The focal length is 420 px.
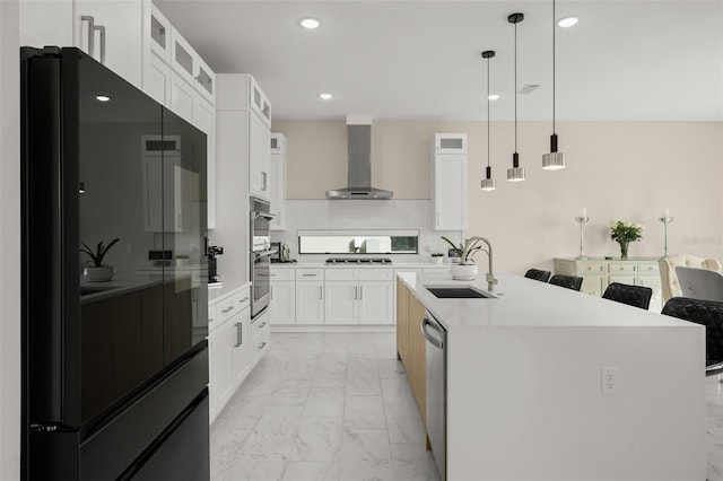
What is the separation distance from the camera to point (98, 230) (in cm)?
95

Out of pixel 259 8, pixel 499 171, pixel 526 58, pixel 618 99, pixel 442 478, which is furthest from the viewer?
pixel 499 171

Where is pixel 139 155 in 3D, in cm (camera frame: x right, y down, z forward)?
(-60, -23, 114)

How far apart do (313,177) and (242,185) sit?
2562 mm

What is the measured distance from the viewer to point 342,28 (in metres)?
3.34

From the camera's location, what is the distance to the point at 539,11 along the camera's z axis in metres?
3.11

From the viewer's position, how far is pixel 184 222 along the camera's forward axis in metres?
1.44

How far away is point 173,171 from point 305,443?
1.88m

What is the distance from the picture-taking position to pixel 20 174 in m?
0.85

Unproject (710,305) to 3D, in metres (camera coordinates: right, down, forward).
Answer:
(1.97, 0.37, 2.37)

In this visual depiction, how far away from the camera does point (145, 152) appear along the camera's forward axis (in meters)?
1.17

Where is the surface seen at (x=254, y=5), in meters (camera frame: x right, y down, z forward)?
(-0.76, -1.68, 2.99)

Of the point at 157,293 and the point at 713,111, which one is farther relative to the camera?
the point at 713,111

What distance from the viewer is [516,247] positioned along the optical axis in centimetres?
609

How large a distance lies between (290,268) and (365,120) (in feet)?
7.45

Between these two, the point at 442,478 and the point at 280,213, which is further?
the point at 280,213

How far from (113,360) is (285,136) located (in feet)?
17.1

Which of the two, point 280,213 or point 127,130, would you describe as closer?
point 127,130

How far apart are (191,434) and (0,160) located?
1.13 m

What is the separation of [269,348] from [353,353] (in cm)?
89

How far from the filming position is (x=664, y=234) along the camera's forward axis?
6.07m

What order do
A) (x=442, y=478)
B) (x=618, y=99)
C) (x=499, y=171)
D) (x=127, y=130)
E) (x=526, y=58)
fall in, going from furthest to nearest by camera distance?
(x=499, y=171), (x=618, y=99), (x=526, y=58), (x=442, y=478), (x=127, y=130)

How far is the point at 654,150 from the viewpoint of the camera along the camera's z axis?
6.11 m
